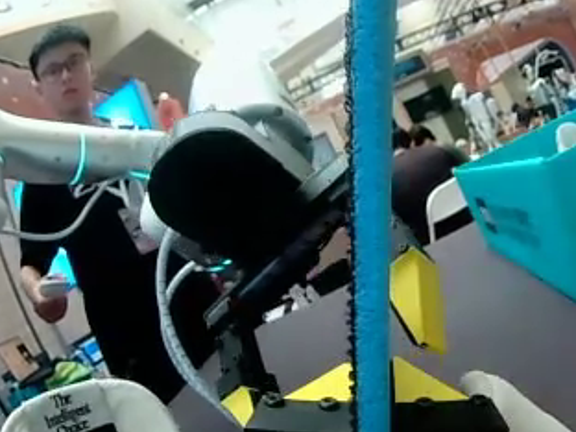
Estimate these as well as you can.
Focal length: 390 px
Operator: Camera distance of the spot at pixel (416, 165)? Measure in millimetres.
Robot: around 1928 mm
Operator: What's the z-distance of the spot at pixel (554, 52) from the camera? Measure in millimetres.
Robot: around 5131 mm
Operator: How far from the camera would you say the spot at pixel (204, 47) is? Measure in millimetres.
Robot: around 6664 mm
Operator: The spot at pixel (252, 318) or the spot at pixel (508, 401): which one is nearer the camera?
Robot: the spot at pixel (508, 401)
